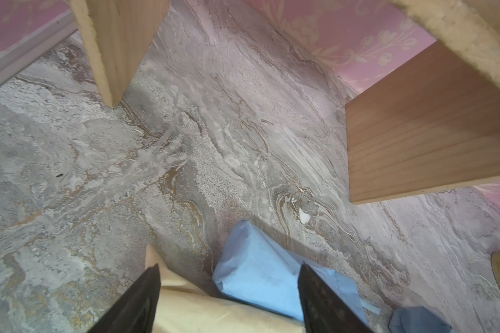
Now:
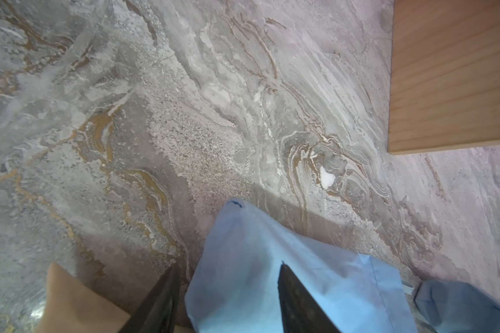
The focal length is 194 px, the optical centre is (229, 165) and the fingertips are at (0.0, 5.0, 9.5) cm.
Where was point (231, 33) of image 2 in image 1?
[241, 128]
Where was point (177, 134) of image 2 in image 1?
[210, 182]
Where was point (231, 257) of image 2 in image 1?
[240, 245]
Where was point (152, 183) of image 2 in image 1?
[195, 209]
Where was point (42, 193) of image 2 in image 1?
[141, 209]
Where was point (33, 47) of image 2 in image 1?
[146, 137]
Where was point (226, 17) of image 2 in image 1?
[238, 120]
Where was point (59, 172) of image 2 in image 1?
[150, 199]
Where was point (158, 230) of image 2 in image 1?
[196, 238]
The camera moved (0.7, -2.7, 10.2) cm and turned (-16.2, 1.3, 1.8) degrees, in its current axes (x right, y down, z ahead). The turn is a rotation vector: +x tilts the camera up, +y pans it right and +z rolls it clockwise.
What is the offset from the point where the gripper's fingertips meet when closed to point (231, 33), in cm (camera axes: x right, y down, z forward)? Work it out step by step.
Same point in image 1: (241, 128)
Lens distortion: small, but non-square pixels can throw off triangulation
Depth ≈ 16.3 cm
Right of the camera ≈ 0.2 cm
Down from the camera ≈ -10.4 cm
Offset = (right, down, depth) - fingertips = (0.2, -10.4, 16.3) - (0.0, 5.0, 9.5) = (0.2, -15.4, 6.8) cm
If I closed now, would that point be between the fingertips? no
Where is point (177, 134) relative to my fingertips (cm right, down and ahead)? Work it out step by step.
Same point in image 1: (210, 182)
Lens distortion: small
Corrected for the turn = (210, 182) rotated by (16.2, -1.3, -1.8) degrees = (205, 127)
Parallax in x = 205 - 177 = 28 px
Pixels from centre = 205 - 229 = -24 px
Depth = (focal length · move right - pixels from centre · move ahead) / parallax = (194 · 0.7 - (-24) · 10.2) / 28 = (135.8 - (-244.8)) / 28 = 380.6 / 28 = 13.6 cm
Right of the camera ≈ -3.6 cm
Down from the camera ≈ -2.0 cm
Offset = (right, down, depth) - fingertips = (-3.6, -2.0, 13.6) - (0.0, 5.0, 9.5) = (-3.6, -7.0, 4.1) cm
If I closed now, would that point be between the fingertips? no
